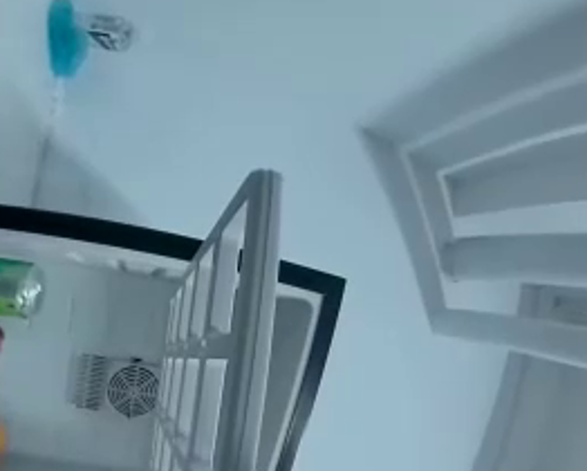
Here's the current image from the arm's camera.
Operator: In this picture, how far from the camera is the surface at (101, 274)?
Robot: Roughly 0.413 metres.
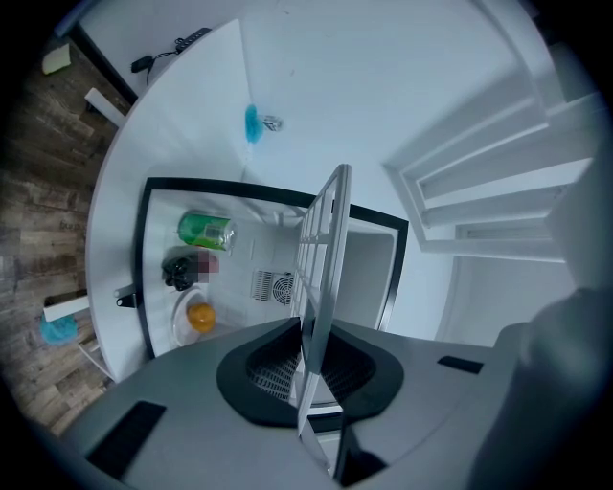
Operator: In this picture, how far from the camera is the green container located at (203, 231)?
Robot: Roughly 0.226 metres.
